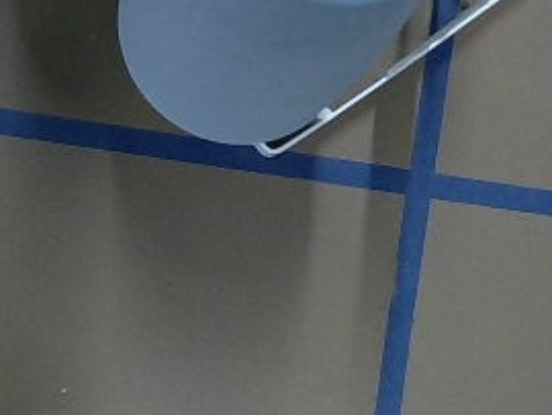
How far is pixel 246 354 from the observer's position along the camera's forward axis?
37.8 cm

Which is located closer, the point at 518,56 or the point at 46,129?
the point at 46,129

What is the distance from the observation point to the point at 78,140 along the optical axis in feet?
1.22

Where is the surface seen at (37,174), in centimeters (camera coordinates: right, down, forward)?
(-9.4, -1.3, 36.8)

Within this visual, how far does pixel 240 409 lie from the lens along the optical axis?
37.8 centimetres

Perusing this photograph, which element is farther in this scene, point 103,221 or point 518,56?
point 518,56

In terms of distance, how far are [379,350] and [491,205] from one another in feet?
0.25

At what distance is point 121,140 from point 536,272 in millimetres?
178

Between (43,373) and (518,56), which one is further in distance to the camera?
(518,56)

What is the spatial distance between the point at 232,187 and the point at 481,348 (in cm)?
12.2

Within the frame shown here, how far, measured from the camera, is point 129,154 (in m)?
0.37

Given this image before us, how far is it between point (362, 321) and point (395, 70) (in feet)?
0.34

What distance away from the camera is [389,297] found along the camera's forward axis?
15.22 inches

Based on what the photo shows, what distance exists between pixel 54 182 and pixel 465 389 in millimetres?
186

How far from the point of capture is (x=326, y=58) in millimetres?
240

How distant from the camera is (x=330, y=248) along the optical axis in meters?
0.38

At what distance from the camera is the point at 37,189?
0.37m

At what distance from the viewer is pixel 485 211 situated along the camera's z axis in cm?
39.2

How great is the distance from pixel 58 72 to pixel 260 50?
0.512ft

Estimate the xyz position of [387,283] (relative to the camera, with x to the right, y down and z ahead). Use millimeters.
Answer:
(45, 31, 387)

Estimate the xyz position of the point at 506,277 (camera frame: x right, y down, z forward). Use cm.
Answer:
(9.4, 2.9, 39.3)
